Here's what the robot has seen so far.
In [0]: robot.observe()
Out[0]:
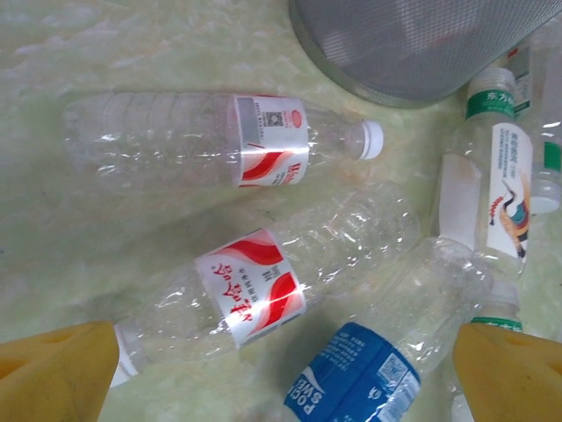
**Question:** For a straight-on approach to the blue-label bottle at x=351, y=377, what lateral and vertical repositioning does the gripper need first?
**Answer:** right by 3.9 cm, down by 11.2 cm

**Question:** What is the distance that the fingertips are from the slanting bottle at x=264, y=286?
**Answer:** 10.7 cm

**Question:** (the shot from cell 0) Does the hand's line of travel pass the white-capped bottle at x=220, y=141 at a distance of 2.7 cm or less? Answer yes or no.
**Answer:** no

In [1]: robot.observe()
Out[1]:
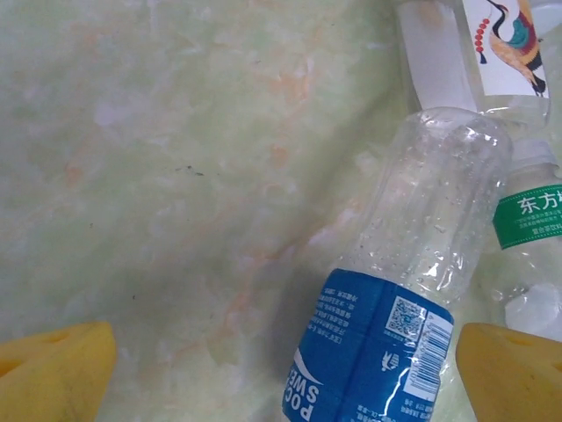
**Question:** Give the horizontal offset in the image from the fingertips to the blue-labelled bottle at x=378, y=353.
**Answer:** right by 3.6 cm

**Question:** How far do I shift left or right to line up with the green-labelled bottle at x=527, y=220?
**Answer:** right by 13.0 cm

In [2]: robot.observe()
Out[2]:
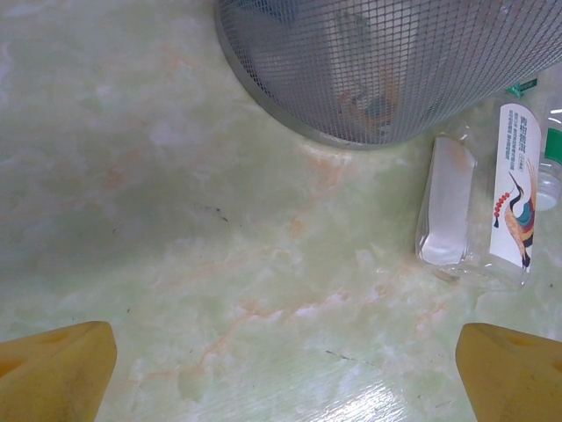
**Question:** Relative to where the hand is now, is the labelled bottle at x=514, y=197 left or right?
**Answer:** right

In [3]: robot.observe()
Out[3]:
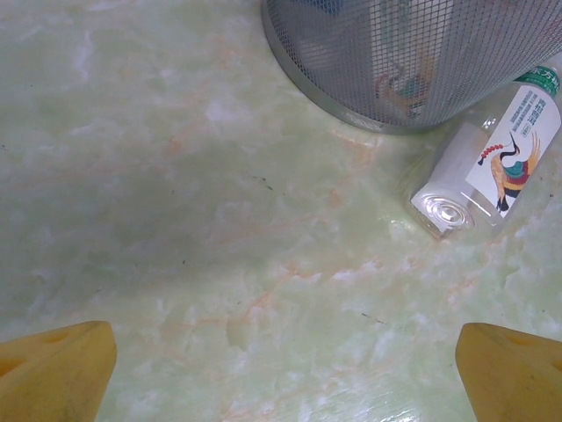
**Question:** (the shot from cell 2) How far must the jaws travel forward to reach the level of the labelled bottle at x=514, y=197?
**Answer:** 13.3 cm

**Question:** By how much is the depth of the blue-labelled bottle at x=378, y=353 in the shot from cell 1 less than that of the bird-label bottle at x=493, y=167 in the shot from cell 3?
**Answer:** 10.4 cm

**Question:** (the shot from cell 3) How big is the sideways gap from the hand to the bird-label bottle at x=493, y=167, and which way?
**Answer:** right by 14.3 cm

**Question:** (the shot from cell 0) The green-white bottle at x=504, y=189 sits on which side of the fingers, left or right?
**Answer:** right

